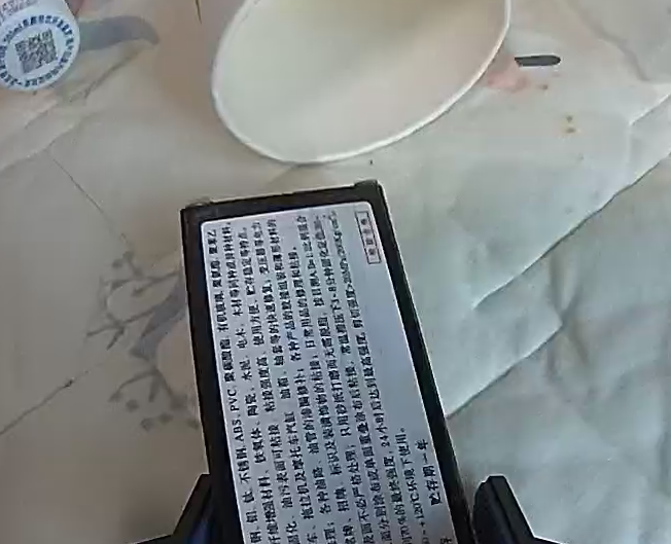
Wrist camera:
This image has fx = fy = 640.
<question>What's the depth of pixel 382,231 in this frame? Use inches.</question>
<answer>5.2 inches</answer>
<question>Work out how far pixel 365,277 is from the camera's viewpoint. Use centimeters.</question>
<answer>12.7 centimeters</answer>
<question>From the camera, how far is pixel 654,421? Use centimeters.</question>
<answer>12.9 centimeters</answer>
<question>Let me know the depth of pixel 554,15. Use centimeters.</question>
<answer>19.3 centimeters</answer>
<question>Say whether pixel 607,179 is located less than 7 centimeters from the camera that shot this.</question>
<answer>no</answer>
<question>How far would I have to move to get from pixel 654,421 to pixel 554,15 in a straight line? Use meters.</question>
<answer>0.137 meters</answer>
